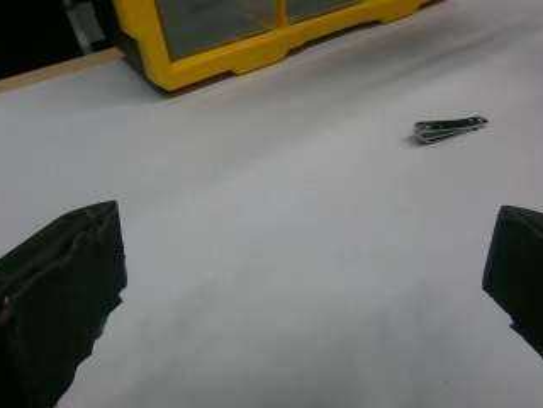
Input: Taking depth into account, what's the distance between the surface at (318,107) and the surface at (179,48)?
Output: Around 0.129 m.
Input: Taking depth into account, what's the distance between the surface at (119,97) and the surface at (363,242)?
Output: Around 0.253 m.
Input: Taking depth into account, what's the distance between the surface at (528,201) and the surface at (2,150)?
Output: Around 0.356 m.
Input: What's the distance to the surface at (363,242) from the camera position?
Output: Around 0.190 m.
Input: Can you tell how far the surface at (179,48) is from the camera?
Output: Around 0.309 m.
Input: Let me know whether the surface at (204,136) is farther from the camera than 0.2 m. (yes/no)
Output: Yes.
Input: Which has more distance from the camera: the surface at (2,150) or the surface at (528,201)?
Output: The surface at (2,150).
